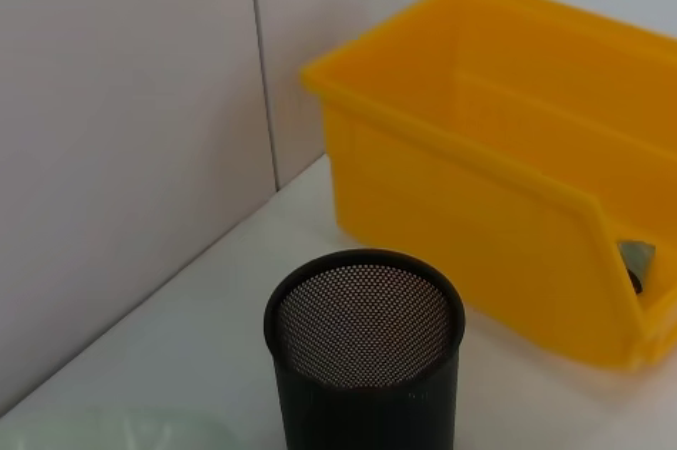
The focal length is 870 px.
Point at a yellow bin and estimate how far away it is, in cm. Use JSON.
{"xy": [515, 133], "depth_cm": 55.6}
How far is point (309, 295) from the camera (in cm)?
39.7
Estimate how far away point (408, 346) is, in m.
0.412
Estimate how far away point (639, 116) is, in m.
0.484
